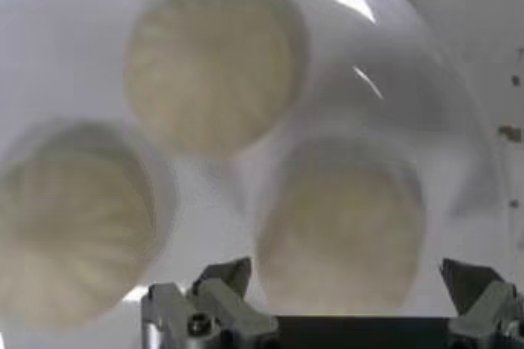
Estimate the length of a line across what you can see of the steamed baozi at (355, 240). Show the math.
Real size: about 8.5 cm
Endpoints: (258, 240), (422, 240)
Size in pixels = 422 - 258 = 164 px
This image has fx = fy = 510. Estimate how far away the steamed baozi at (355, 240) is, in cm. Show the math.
Depth = focal length * real size / size in pixels = 510 * 8.5 / 164 = 26.4 cm
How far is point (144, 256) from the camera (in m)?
0.238
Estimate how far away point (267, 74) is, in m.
0.257
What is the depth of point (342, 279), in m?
0.259
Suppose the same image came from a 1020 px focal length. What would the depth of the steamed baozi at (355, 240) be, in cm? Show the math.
Depth = focal length * real size / size in pixels = 1020 * 8.5 / 164 = 52.9 cm
